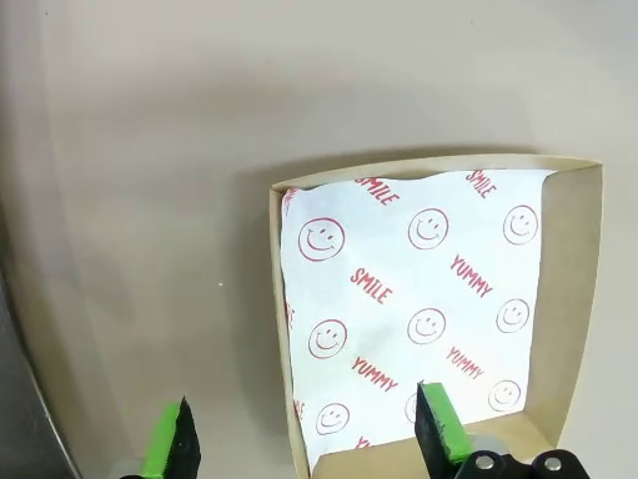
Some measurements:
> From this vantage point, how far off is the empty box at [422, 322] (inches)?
7.6in
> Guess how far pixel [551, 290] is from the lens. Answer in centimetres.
19.5cm
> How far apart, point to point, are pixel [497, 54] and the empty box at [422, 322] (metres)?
0.120m
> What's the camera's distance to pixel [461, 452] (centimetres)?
9.9cm
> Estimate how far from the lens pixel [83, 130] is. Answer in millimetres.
153mm
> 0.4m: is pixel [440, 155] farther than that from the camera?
no
